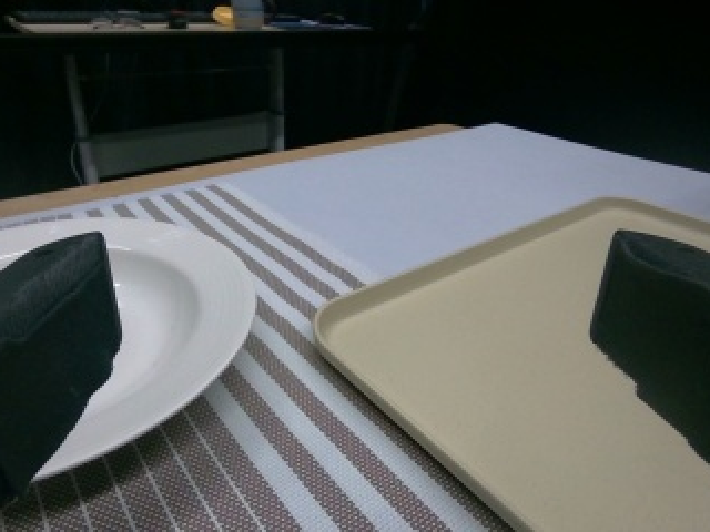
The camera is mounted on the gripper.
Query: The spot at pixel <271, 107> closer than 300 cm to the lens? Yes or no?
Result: yes
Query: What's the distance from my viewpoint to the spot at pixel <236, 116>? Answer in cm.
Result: I'd say 191.7 cm.
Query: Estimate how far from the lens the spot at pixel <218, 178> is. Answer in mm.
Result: Looks like 499 mm.
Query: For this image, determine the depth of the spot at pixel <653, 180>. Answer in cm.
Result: That's 59.9 cm.
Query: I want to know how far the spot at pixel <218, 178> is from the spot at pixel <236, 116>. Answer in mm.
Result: Around 1546 mm, point to point.
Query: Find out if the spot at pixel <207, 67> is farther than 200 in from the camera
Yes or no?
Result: no
